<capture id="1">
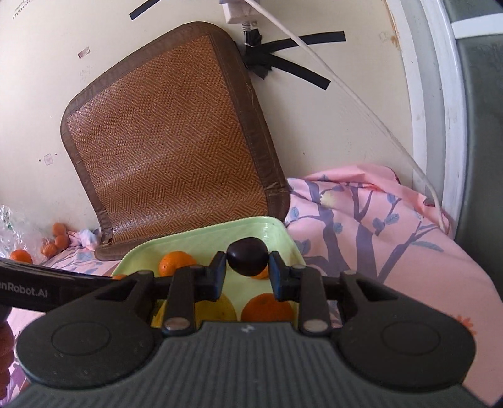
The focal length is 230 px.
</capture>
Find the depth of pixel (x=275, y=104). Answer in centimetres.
33.9 cm
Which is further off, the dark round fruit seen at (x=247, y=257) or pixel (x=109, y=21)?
pixel (x=109, y=21)
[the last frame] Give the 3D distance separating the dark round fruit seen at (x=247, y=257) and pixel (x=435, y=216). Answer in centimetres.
28.7 cm
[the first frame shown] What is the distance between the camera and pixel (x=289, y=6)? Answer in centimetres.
27.1 cm
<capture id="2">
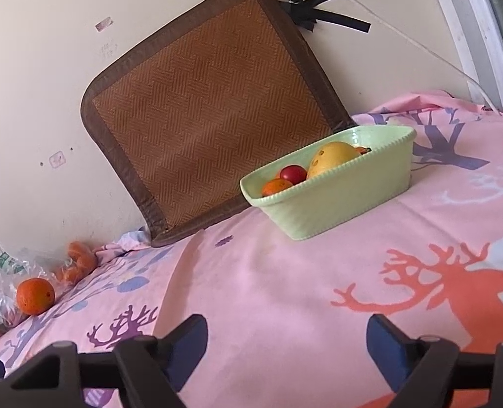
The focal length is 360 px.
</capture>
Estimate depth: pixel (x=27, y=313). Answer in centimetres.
52.4 cm
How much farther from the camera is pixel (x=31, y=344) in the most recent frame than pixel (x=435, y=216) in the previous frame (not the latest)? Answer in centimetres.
16.9 cm
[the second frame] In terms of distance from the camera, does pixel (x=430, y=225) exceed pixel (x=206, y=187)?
no
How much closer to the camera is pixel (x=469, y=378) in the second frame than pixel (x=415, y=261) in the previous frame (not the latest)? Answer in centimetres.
10.4 cm
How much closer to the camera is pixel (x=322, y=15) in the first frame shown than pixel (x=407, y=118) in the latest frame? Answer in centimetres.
28.2 cm
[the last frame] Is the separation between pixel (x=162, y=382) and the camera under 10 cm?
yes
